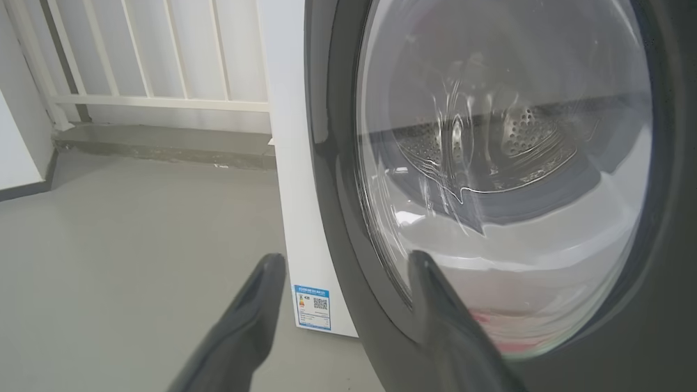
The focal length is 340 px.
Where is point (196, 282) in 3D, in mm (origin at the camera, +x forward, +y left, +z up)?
(739, 340, -194)

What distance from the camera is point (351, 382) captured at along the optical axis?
1.857 ft

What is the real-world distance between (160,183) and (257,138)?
39.5cm

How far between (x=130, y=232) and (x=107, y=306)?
261 mm

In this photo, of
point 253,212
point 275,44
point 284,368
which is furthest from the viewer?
point 253,212

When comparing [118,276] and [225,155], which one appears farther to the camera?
[225,155]

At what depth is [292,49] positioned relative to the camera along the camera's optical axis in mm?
419

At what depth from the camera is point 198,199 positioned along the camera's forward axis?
1050 millimetres

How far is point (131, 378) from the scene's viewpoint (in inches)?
21.19

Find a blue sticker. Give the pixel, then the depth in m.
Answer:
(312,307), 0.636 m

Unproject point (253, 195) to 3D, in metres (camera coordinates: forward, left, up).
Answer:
(1.098, 0.304, 0.000)

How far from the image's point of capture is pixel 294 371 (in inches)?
22.63

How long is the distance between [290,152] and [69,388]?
54.2cm

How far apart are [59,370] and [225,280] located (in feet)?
1.07

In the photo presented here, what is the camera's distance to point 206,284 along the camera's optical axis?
2.419 ft

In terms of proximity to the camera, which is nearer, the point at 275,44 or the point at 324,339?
the point at 275,44

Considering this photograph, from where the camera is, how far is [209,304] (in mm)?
687

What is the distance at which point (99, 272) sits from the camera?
0.75 m
